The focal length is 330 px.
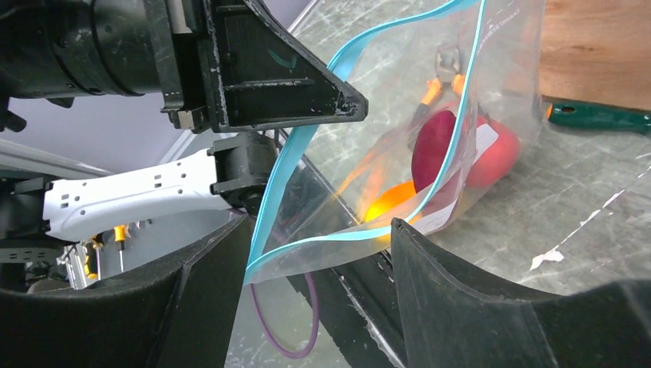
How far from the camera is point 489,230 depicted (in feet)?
1.203

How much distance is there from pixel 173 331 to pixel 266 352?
0.433 meters

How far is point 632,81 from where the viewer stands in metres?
0.326

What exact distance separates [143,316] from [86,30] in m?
0.164

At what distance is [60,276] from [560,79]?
3.298 feet

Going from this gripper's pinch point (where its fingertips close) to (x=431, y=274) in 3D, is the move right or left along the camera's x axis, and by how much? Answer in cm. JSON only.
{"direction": "right", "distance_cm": 3.1}

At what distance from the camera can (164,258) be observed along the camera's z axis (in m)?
0.093

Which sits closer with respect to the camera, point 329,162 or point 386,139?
point 386,139

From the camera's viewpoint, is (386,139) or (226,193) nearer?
(226,193)

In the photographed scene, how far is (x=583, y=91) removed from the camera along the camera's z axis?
344 millimetres

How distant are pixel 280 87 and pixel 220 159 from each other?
21.7 centimetres

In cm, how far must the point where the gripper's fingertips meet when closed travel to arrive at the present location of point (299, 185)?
34.6

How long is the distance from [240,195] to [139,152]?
39.5cm

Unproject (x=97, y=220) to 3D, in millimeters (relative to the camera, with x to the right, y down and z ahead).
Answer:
(-261, 42, 367)

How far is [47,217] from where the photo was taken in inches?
14.03

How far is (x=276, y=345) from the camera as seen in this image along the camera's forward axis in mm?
445

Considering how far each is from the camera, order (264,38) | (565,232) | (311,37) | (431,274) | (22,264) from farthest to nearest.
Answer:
(311,37)
(22,264)
(565,232)
(264,38)
(431,274)

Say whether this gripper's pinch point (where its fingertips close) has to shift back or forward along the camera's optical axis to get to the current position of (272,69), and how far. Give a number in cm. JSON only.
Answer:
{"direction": "forward", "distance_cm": 3.5}

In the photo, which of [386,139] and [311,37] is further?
[311,37]

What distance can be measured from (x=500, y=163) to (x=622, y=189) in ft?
0.380

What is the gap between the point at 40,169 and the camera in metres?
0.537

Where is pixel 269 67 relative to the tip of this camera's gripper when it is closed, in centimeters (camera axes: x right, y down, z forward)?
(-2.8, -8.2, 3.4)

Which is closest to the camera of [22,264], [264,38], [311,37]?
[264,38]

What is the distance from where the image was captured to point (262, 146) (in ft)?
1.273

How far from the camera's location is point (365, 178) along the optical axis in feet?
1.487

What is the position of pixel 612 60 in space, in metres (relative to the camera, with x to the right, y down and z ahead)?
(0.288, -0.125, 0.338)

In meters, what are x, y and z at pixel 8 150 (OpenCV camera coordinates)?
(-0.494, -0.049, 0.505)
